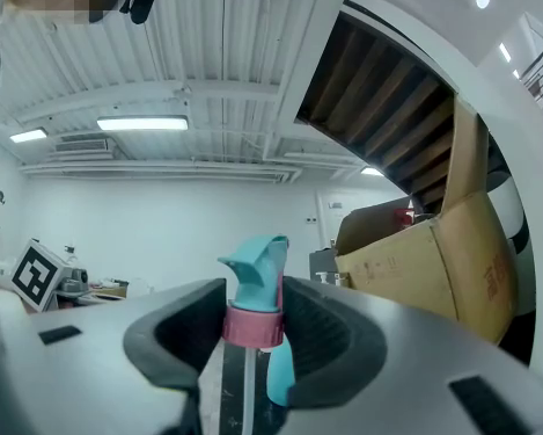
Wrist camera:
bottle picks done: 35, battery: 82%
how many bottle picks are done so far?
35 bottle picks are done.
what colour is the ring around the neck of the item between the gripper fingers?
The ring is pink.
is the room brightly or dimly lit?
brightly lit
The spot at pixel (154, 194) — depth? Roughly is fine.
2.5 m
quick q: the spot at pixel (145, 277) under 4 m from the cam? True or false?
true
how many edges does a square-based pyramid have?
eight edges
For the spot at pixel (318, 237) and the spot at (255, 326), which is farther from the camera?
the spot at pixel (318, 237)
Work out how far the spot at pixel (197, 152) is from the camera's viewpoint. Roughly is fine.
2.6 m
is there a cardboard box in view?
Yes, there's an open cardboard box on the right.
